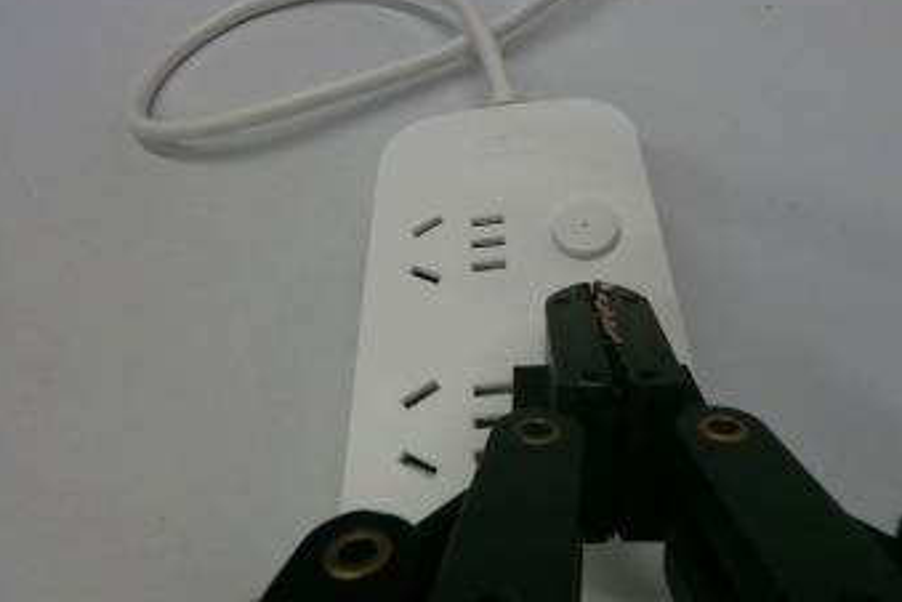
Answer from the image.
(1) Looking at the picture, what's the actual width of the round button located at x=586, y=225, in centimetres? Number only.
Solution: 1.4
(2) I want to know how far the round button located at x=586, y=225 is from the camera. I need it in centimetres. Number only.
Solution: 12.8
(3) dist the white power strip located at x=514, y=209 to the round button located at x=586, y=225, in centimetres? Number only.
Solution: 1.8
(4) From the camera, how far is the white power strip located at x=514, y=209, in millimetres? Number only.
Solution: 136
